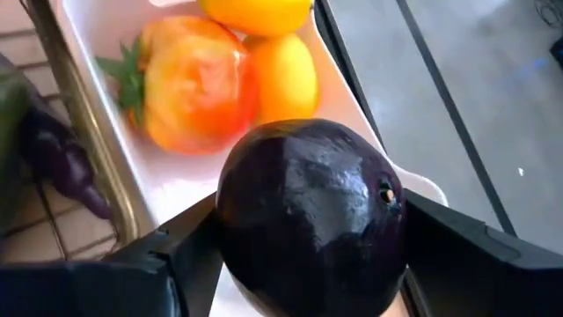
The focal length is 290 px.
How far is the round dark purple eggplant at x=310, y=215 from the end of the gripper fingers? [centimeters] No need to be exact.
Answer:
4
